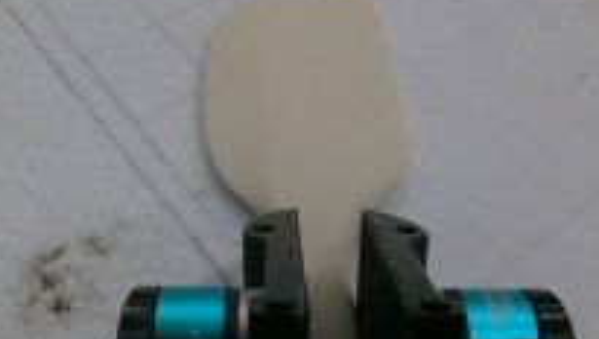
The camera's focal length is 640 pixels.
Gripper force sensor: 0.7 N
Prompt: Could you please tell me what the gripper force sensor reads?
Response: 0.7 N

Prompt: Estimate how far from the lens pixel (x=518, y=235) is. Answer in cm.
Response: 12.5

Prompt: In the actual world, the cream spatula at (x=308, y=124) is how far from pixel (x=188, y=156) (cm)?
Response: 2.7

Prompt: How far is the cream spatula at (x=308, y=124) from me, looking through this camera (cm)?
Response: 13.9

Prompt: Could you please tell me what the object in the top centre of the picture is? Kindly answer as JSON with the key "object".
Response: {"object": "spatula"}

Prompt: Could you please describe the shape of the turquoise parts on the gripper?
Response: Cylindrical, like short tubes

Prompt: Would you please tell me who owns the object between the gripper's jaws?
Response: Can't tell from the photo

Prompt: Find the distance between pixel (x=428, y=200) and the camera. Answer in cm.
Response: 12.9

